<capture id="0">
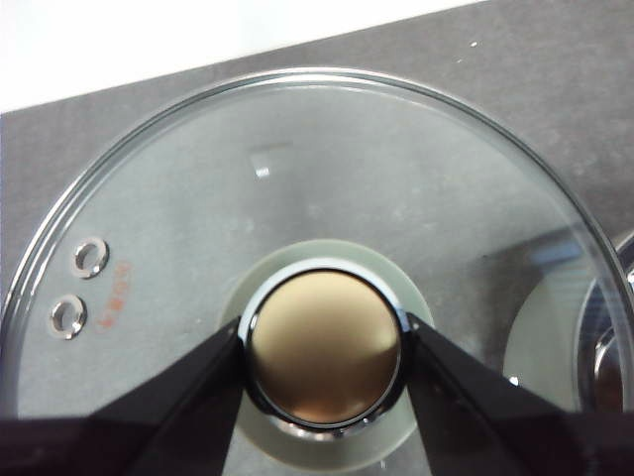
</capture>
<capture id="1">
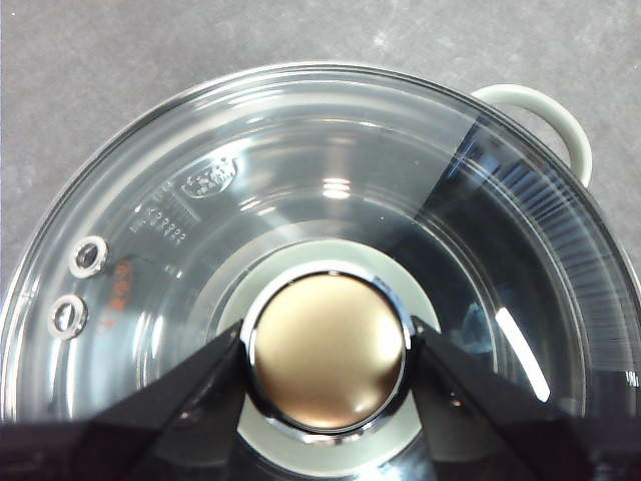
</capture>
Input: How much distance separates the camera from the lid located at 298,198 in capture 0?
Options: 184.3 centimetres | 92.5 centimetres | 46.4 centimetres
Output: 46.4 centimetres
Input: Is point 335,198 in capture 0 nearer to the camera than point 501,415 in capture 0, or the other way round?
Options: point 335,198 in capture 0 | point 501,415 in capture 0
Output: point 501,415 in capture 0
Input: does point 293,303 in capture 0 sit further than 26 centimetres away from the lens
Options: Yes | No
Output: No
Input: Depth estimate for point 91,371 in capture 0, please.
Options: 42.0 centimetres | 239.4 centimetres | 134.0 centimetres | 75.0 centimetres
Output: 42.0 centimetres
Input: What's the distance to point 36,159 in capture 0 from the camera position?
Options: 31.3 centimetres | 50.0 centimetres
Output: 50.0 centimetres
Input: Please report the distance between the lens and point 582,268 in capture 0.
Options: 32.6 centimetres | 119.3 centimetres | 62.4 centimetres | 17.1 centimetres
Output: 17.1 centimetres
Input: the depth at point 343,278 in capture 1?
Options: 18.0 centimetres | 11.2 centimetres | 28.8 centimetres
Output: 11.2 centimetres
